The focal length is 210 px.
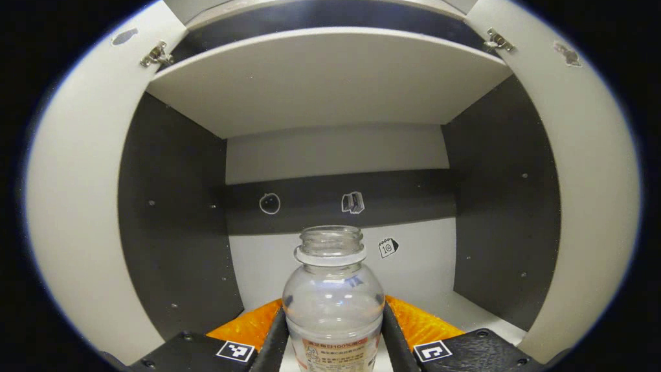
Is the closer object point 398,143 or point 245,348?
point 245,348

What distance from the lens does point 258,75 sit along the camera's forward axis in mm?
214

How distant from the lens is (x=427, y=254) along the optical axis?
374mm

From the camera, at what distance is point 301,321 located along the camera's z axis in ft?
0.29

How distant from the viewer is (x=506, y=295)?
7.08 inches

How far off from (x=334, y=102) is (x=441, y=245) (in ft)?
1.22

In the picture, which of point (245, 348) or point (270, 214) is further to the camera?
point (270, 214)

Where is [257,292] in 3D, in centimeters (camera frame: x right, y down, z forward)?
(-15.3, 24.2, 35.9)

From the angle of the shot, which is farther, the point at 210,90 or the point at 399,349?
the point at 210,90

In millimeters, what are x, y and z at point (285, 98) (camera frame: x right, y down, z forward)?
(-66, -147, 279)

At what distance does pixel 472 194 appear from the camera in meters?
0.31

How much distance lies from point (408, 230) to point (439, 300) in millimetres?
192

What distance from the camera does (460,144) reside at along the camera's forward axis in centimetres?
33.8

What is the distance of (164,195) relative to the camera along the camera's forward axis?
0.648 feet

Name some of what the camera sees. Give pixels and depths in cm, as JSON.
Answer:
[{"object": "calendar sticker", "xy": [388, 248], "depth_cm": 37.7}]

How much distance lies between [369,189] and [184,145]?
0.34 meters

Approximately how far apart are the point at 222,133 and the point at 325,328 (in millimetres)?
399

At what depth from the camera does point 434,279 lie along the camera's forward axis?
0.36 meters
